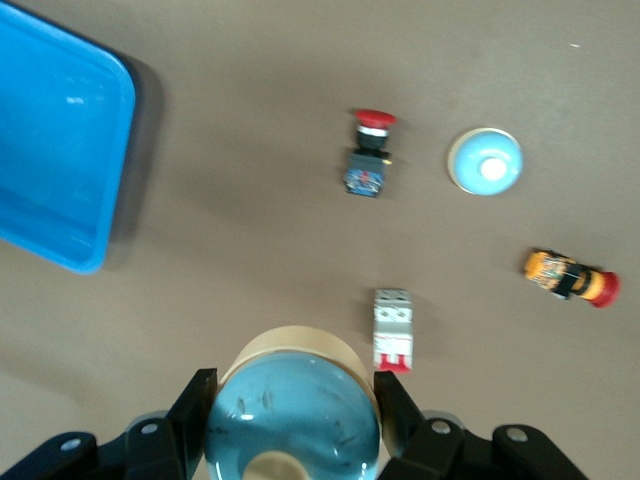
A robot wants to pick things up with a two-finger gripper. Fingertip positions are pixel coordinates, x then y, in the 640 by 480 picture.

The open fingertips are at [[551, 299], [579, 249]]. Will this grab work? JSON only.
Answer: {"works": true}

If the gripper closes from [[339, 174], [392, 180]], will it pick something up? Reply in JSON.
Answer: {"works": true}

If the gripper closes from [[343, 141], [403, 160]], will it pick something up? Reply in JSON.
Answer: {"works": true}

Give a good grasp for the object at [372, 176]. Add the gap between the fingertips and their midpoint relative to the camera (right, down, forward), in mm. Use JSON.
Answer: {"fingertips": [[342, 148], [401, 157]], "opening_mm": 59, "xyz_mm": [49, -88, 383]}

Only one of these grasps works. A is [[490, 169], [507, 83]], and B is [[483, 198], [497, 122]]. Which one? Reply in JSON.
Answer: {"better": "B", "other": "finger_hits_object"}

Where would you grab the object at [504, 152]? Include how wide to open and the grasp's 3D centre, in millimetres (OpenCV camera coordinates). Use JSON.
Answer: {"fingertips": [[452, 193], [516, 125]], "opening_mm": 82, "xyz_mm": [153, -77, 366]}

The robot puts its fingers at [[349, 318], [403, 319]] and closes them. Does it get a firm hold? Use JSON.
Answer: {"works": false, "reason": "finger_hits_object"}

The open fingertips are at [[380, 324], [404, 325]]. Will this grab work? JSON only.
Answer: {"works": false, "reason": "too_narrow"}

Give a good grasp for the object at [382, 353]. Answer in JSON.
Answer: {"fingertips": [[366, 328], [420, 330]]}

